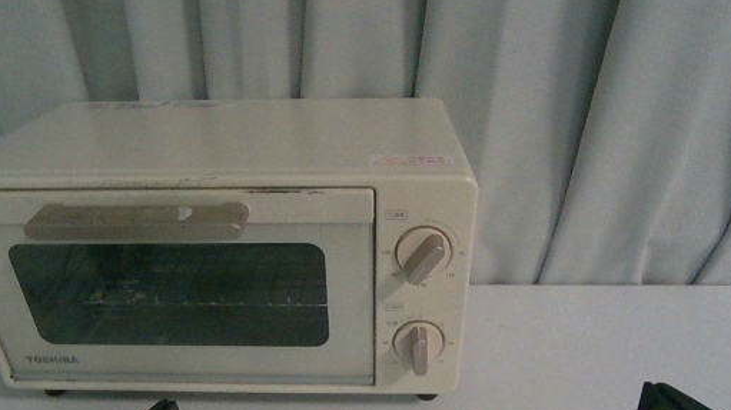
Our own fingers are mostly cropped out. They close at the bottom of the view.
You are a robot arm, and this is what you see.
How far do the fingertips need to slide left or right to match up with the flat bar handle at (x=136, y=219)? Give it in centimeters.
left 14 cm
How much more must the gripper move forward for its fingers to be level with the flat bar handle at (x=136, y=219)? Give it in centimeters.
approximately 25 cm
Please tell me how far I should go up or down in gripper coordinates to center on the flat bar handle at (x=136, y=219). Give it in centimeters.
down 8 cm
